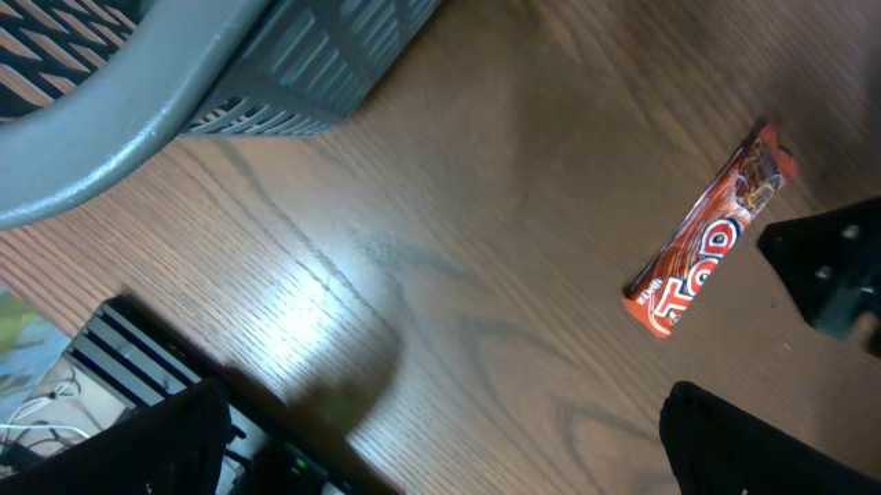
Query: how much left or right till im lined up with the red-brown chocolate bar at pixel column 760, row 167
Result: Something like 24.7 cm to the right.
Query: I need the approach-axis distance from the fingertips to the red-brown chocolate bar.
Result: About 26.9 cm, forward only.
